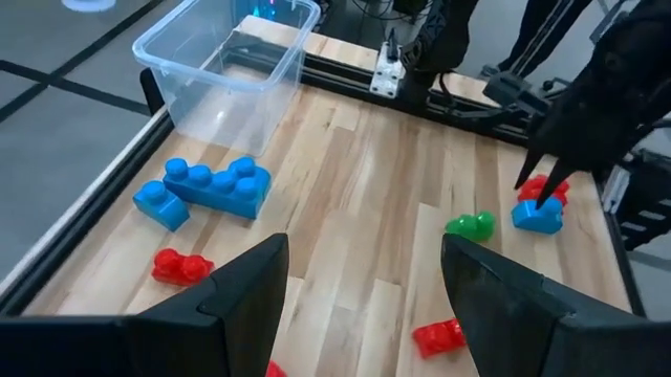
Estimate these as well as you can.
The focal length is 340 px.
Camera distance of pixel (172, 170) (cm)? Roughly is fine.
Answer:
43 cm.
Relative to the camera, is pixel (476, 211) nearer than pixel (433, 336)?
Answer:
No.
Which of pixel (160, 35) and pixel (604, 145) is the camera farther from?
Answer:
Pixel (160, 35).
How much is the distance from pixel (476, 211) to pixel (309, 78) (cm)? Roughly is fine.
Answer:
39 cm.
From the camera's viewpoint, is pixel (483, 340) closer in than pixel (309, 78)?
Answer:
Yes.
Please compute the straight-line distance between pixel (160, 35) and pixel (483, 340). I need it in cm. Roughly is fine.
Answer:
52 cm.
